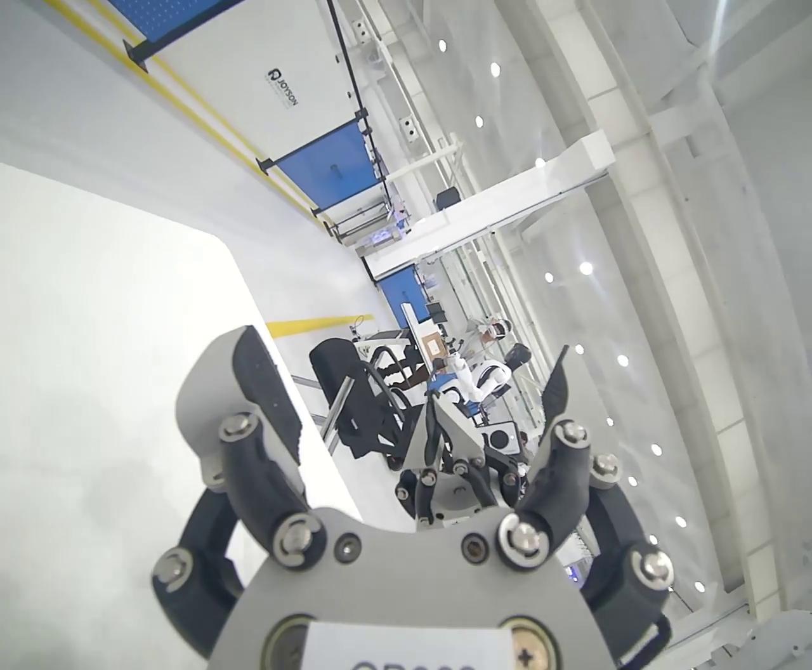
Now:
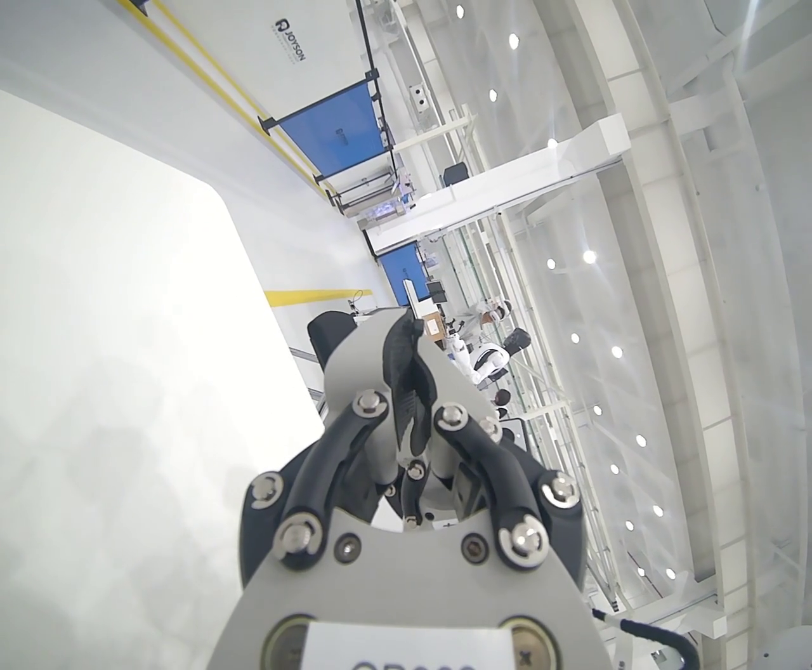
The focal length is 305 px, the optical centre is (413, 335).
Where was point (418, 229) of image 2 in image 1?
[415, 252]
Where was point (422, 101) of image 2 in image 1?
[412, 132]
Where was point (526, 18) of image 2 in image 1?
[505, 47]
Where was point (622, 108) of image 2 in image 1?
[603, 124]
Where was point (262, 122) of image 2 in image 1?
[261, 163]
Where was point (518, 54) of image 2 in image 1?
[500, 81]
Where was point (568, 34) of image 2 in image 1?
[546, 59]
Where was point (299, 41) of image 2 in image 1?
[291, 88]
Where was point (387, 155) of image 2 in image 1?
[380, 185]
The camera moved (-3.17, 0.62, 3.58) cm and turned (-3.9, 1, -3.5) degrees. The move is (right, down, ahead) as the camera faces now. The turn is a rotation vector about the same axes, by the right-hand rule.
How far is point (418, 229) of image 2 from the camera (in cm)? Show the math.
Match in image 1: (415, 252)
Lens distortion: small
Without the rotation = (415, 252) rotated by (3.9, -1, 3.5) degrees = (415, 229)
Shift in x = 415 - 418 = -3 px, too small to triangulate
Depth ≈ 415.8 cm
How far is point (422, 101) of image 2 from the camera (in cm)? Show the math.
Match in image 1: (412, 132)
Lens distortion: small
Without the rotation = (412, 132) rotated by (3.9, -1, 3.5) degrees = (420, 101)
Shift in x = 420 - 422 = -2 px, too small to triangulate
Depth ≈ 440.2 cm
